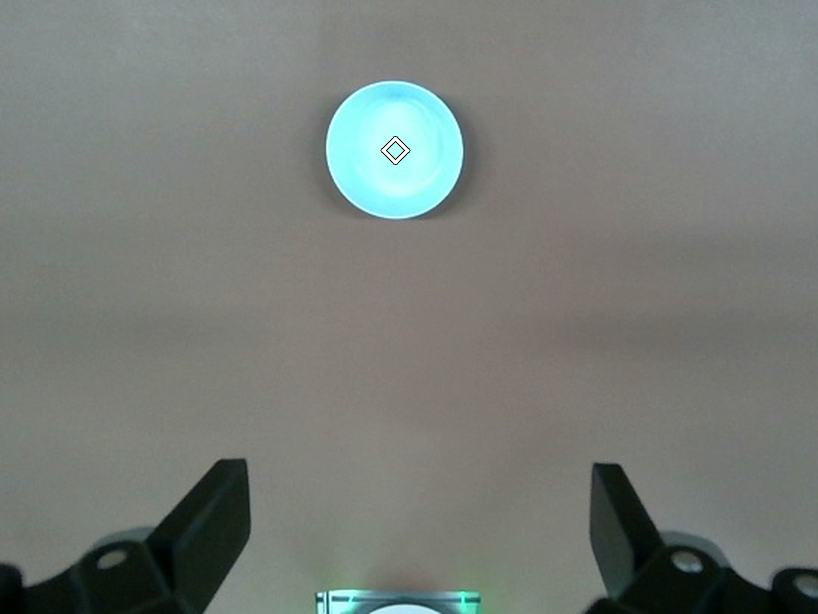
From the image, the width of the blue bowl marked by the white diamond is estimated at 124 millimetres.
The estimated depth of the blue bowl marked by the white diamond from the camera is 553 millimetres.
